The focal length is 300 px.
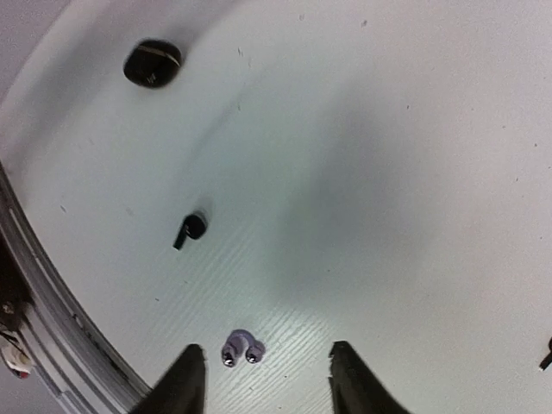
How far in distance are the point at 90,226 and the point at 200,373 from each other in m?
0.209

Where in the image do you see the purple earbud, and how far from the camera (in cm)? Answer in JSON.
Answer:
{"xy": [240, 348], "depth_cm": 20.2}

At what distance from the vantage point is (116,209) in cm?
23.3

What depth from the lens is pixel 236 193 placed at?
21.3 centimetres

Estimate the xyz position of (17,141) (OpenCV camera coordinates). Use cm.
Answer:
(-32.4, -8.6, 27.9)

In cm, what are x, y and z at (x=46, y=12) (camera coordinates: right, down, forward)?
(-32.0, -27.9, 27.4)

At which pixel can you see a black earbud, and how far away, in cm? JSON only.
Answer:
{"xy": [191, 229], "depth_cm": 20.8}

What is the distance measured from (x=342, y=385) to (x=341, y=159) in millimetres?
155

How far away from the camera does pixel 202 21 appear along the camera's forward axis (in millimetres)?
237

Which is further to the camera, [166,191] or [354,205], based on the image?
[166,191]

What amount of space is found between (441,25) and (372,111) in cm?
11.5

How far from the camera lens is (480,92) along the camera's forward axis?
183mm

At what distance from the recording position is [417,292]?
182 mm

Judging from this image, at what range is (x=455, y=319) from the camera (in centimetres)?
17.4

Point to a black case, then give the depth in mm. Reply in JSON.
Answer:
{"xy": [153, 63], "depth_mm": 218}

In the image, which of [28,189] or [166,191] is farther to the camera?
[28,189]

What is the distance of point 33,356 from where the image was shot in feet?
0.760

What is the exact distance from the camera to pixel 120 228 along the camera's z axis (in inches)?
9.09

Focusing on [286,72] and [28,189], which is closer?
[286,72]

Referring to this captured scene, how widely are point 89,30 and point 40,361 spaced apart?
390 millimetres
